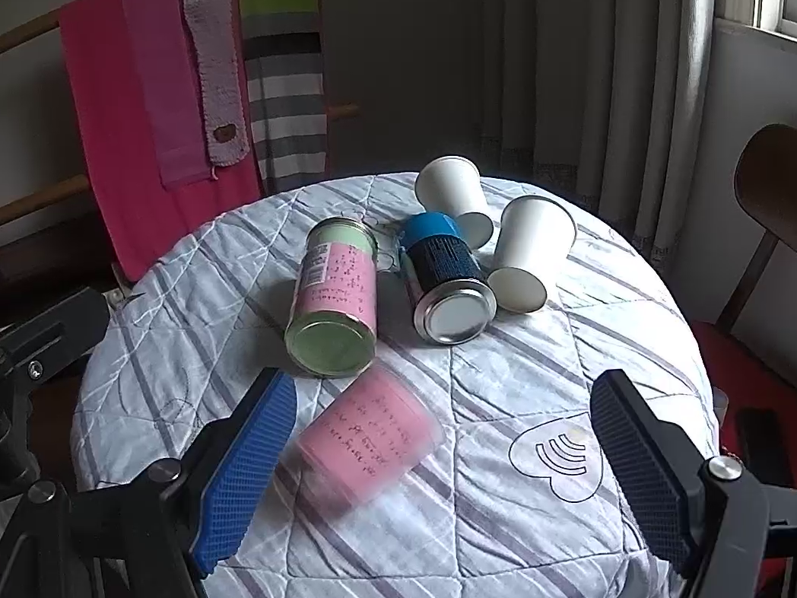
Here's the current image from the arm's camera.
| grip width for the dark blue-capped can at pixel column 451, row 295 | 5.9 cm. |
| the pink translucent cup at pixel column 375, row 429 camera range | 24.8 cm. |
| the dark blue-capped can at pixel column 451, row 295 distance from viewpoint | 35.0 cm. |
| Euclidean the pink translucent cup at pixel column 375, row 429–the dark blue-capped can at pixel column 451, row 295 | 13.0 cm. |
